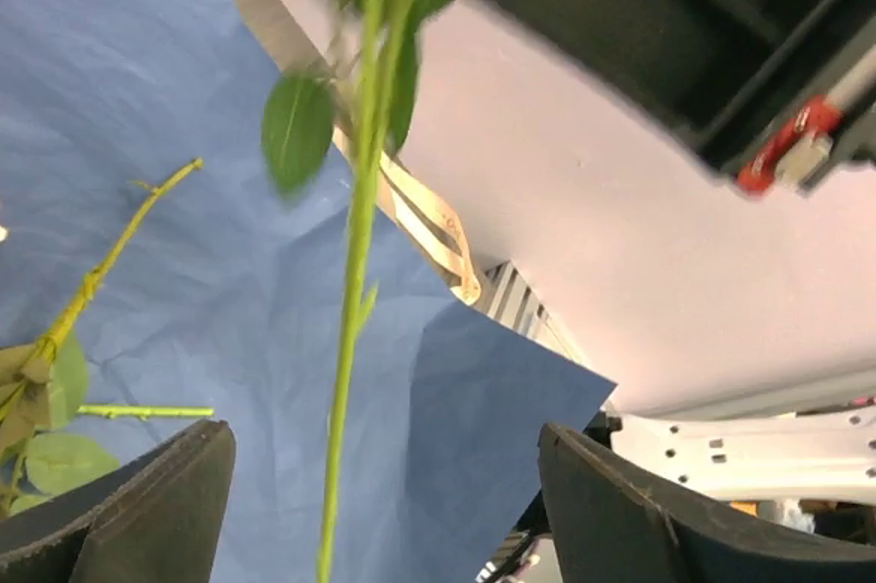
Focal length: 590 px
- Taking x to grow rightward, would the offset dx = x_object - x_centre for the paper at pixel (68, 102) be positive or negative?
- Negative.
- Pushing the paper at pixel (68, 102) rightward: does that bring it nearer the image centre?
- Yes.
